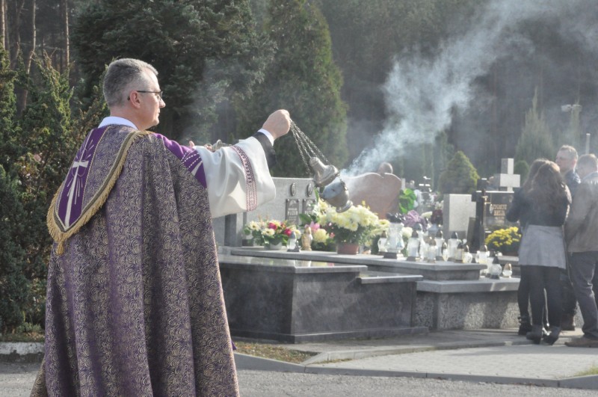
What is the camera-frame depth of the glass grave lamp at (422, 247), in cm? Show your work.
Opposite edges: (422, 232), (423, 259)
True size across the line of sight ~ 32.8 cm
Apparent size = sqrt((423 - 422)**2 + (259 - 232)**2) = 27 px
Focal length ~ 1000 px
Depth = focal length * true size / apparent size = 1000 * 32.8 / 27 = 1214.8 cm
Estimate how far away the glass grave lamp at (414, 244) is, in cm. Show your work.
Opposite edges: (414, 228), (412, 261)
True size across the line of sight ~ 37.0 cm
Apparent size = sqrt((414 - 412)**2 + (261 - 228)**2) = 33 px
Depth = focal length * true size / apparent size = 1000 * 37.0 / 33 = 1121.2 cm
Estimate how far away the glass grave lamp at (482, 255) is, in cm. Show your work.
Opposite edges: (484, 245), (480, 263)
True size across the line of sight ~ 23.5 cm
Apparent size = sqrt((484 - 480)**2 + (263 - 245)**2) = 18 px
Depth = focal length * true size / apparent size = 1000 * 23.5 / 18 = 1305.6 cm
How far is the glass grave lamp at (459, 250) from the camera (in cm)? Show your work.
Opposite edges: (461, 241), (457, 262)
True size across the line of sight ~ 24.6 cm
Apparent size = sqrt((461 - 457)**2 + (262 - 241)**2) = 21 px
Depth = focal length * true size / apparent size = 1000 * 24.6 / 21 = 1171.4 cm
